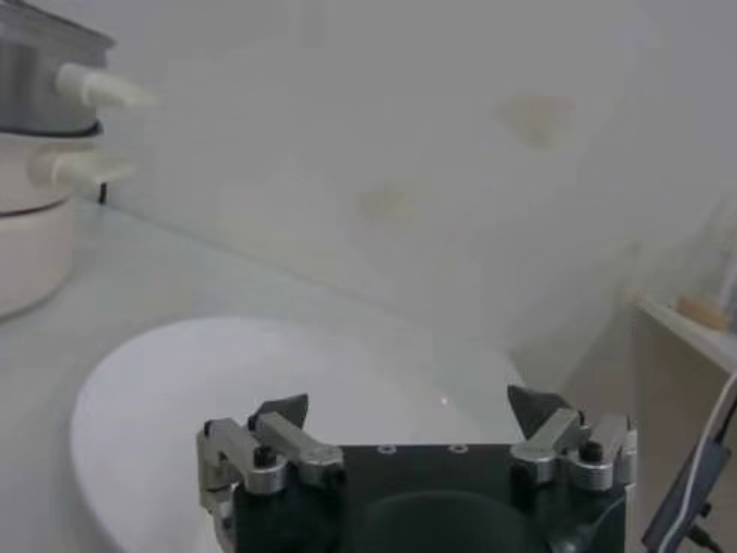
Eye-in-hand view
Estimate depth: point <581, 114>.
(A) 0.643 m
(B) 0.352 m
(A)
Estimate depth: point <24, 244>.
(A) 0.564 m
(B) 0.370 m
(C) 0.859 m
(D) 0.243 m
(B)
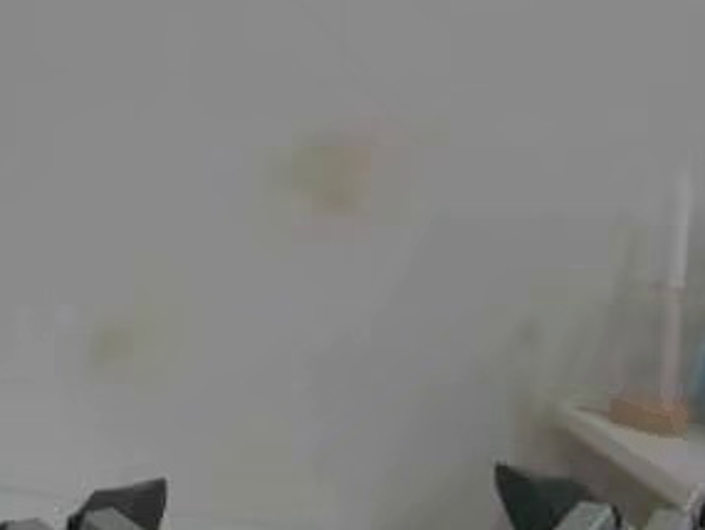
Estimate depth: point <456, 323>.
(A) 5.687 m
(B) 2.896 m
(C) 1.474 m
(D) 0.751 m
(D)
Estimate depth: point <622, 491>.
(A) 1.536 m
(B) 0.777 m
(B)
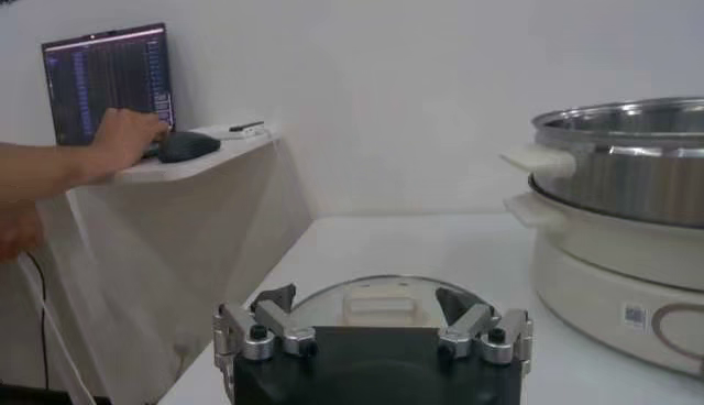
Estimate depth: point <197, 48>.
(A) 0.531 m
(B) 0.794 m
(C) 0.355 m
(B)
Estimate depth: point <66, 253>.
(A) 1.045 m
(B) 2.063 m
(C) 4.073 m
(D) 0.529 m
(A)
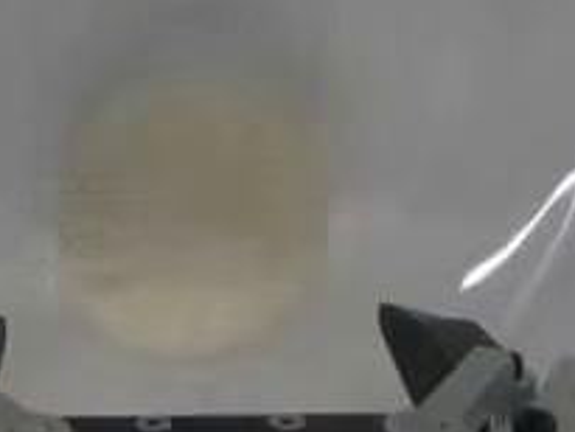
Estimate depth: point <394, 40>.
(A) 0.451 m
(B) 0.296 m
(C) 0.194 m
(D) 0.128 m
(B)
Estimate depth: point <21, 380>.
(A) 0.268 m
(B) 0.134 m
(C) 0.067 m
(A)
